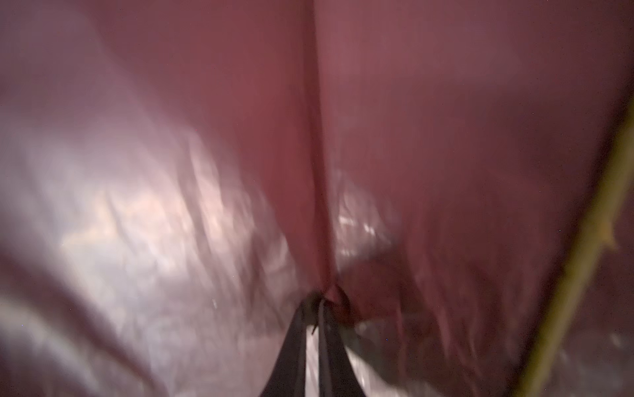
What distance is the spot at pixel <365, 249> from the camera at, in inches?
3.8 in
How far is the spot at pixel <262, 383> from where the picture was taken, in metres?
0.110 m
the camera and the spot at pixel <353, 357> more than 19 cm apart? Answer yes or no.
no
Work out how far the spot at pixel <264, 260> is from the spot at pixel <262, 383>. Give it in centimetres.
5.8 cm
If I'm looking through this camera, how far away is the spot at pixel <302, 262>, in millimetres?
100 mm
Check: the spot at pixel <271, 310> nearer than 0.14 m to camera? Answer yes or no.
yes
